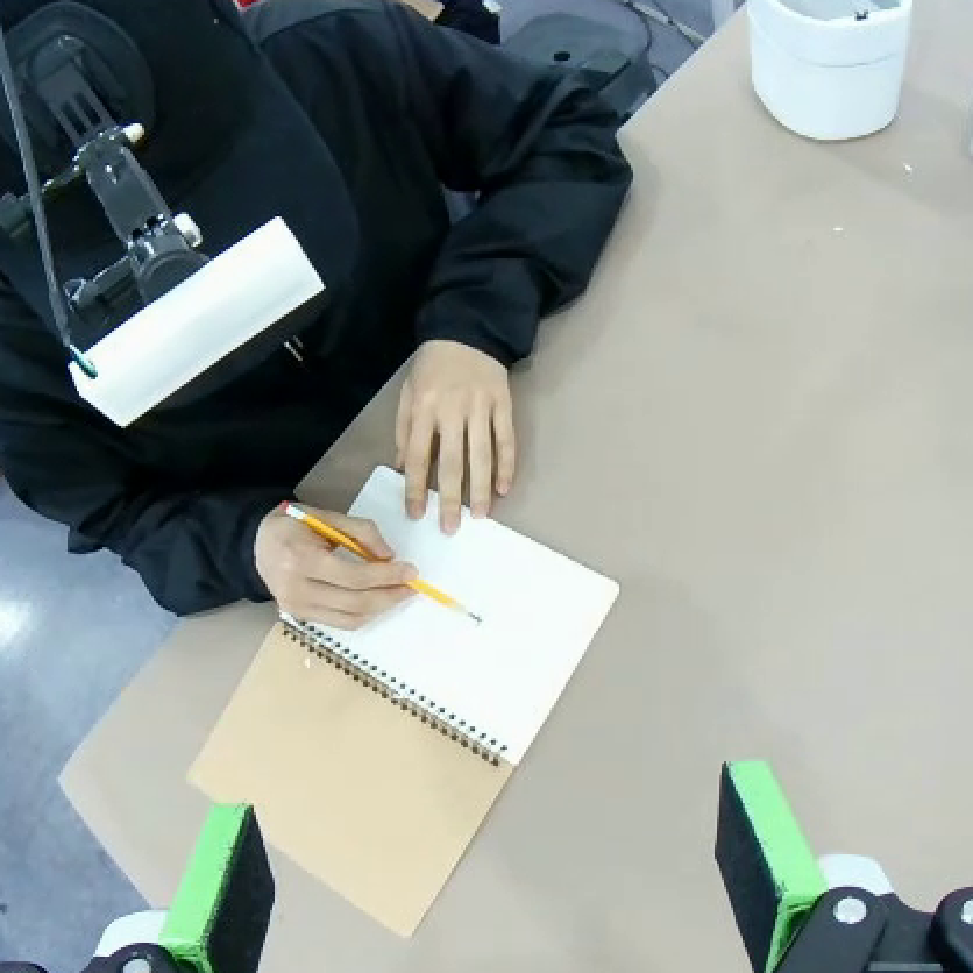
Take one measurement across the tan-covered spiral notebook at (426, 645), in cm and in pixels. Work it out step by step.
Real span ~ 28.0 cm
Opposite edges: (295, 860), (500, 526)
Span in pixels = sqrt((500 - 295)**2 + (860 - 526)**2) = 392 px
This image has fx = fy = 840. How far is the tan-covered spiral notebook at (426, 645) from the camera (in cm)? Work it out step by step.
Depth = focal length * real span / span in pixels = 840 * 28.0 / 392 = 60.0 cm
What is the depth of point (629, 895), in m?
0.498
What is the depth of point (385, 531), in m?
0.627
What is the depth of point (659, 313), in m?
0.619
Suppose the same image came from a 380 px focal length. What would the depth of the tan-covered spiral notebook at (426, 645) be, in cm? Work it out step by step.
Depth = focal length * real span / span in pixels = 380 * 28.0 / 392 = 27.1 cm
